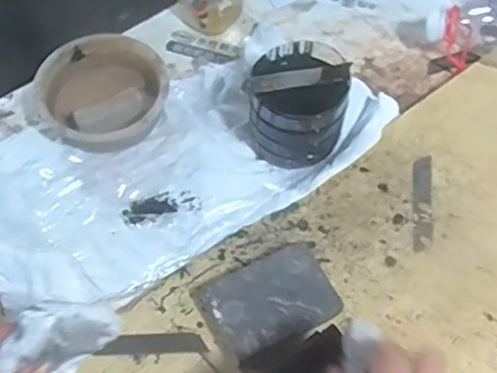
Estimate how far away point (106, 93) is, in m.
0.59
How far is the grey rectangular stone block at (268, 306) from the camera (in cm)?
51.5
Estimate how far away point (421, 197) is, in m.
0.57
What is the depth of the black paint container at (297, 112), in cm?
57.0
